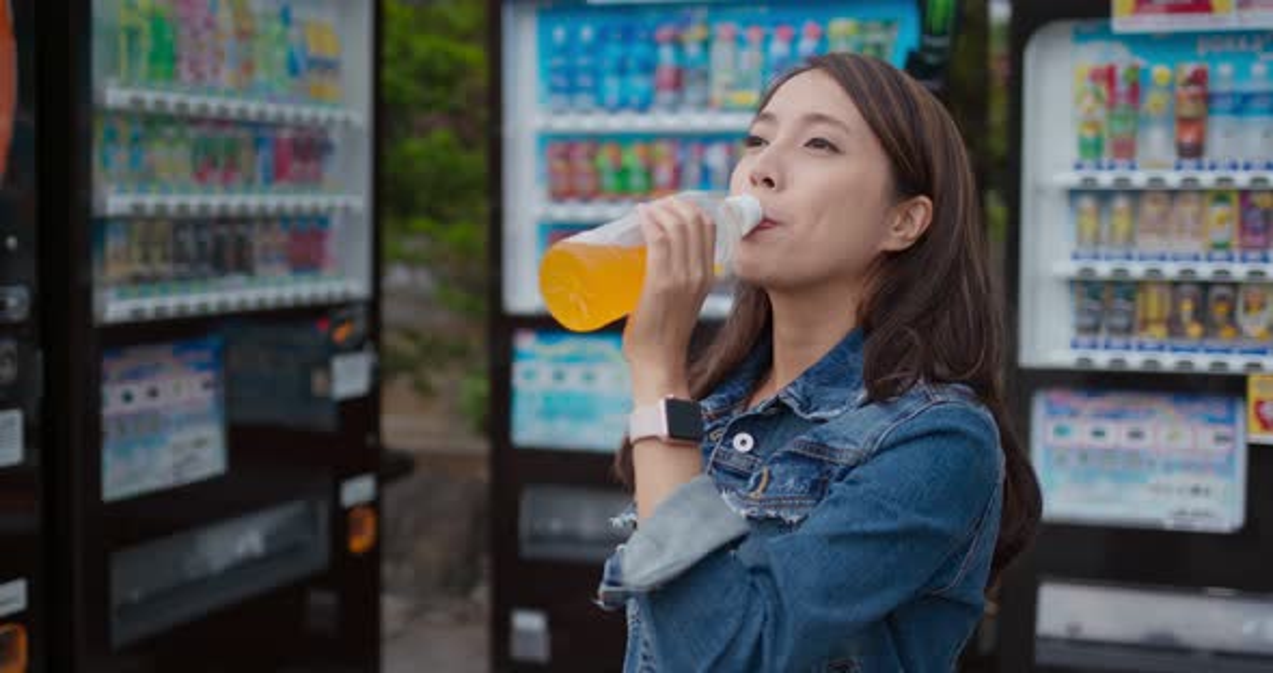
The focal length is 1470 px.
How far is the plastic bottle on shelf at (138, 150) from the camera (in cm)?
405.5
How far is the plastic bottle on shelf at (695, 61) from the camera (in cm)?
466.4
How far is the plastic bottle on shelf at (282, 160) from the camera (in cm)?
468.4
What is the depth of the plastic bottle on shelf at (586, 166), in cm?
477.3
